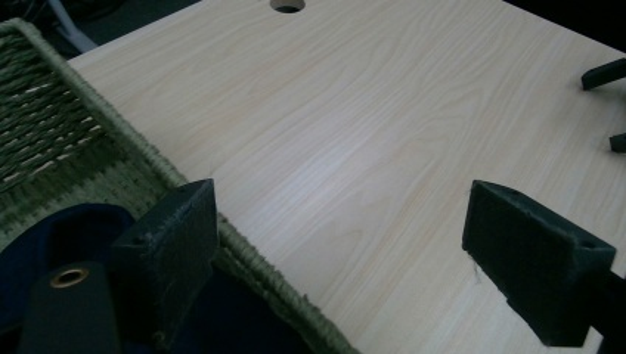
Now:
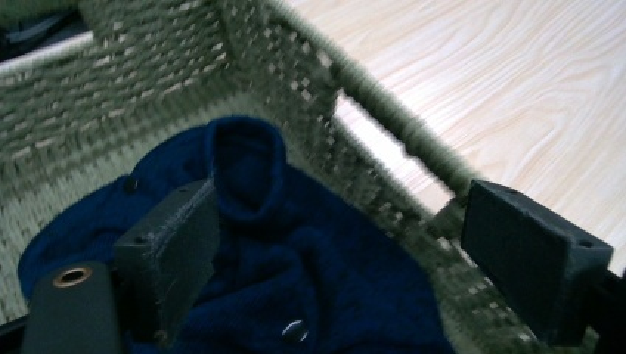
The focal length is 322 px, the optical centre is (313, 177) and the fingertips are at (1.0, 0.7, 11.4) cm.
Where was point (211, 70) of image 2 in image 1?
[88, 141]
